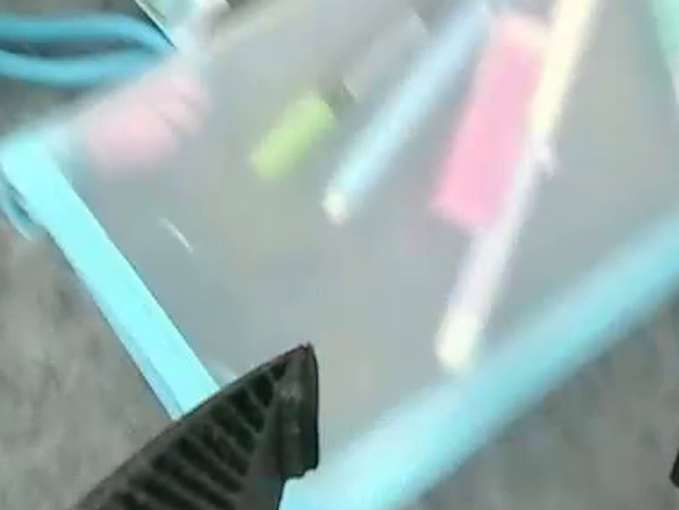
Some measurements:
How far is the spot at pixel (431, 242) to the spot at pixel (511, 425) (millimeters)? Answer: Around 59 millimeters.
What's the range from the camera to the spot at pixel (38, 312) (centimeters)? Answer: I'd estimate 22.2 centimeters.
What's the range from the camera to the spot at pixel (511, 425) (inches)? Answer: 9.3 inches or so.
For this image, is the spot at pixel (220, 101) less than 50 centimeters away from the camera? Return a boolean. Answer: true
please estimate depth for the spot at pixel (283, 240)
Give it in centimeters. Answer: It's roughly 23.0 centimeters from the lens.
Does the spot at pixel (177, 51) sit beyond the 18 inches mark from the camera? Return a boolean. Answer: false
